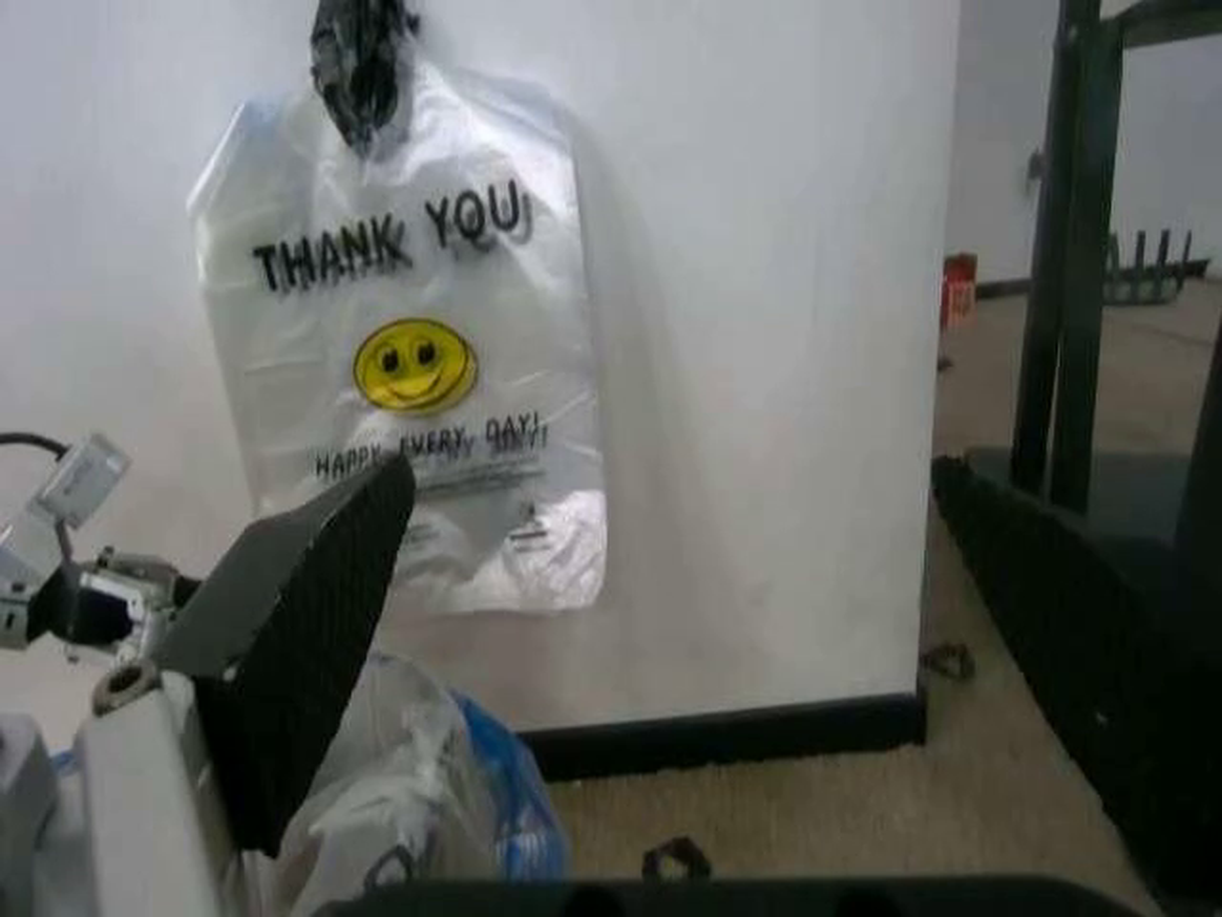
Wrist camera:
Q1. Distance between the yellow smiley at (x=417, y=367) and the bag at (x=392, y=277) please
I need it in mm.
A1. 61 millimeters

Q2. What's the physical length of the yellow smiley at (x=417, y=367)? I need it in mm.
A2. 113 millimeters

